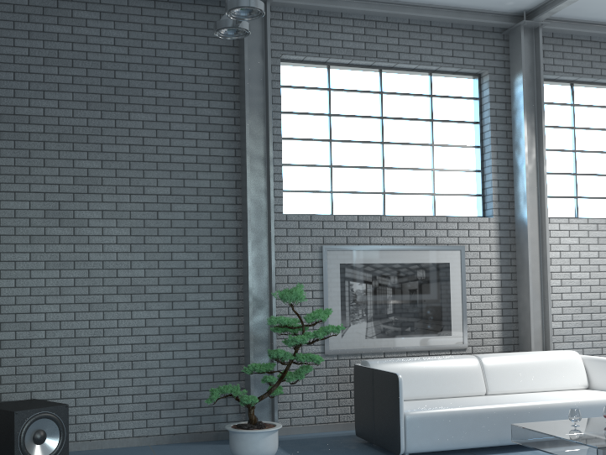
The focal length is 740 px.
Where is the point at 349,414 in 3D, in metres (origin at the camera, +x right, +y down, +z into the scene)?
(0.43, 1.74, 6.87)

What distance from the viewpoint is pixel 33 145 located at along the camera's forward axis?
6.19 meters

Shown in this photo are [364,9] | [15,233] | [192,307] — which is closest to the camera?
[15,233]

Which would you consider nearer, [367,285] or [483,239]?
[367,285]

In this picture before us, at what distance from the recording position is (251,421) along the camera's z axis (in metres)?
5.62

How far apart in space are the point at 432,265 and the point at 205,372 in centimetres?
243

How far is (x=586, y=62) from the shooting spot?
808 cm

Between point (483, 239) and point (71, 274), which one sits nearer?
point (71, 274)

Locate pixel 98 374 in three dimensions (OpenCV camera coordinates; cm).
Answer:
(-173, 124, 618)

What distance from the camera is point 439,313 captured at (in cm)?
724

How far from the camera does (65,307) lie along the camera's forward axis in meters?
6.15

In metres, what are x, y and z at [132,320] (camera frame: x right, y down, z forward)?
(-1.47, 0.80, 6.31)

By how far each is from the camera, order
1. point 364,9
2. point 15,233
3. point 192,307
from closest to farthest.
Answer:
point 15,233
point 192,307
point 364,9

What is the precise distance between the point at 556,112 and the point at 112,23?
4681 millimetres

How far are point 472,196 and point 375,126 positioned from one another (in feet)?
4.10

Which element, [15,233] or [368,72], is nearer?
[15,233]

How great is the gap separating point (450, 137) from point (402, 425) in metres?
3.32

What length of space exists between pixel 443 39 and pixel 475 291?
252 centimetres

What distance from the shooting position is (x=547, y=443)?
5274 mm

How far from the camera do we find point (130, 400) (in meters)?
6.24

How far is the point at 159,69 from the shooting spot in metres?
6.59

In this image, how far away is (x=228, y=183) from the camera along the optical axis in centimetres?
670

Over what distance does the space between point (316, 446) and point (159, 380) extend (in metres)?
1.46
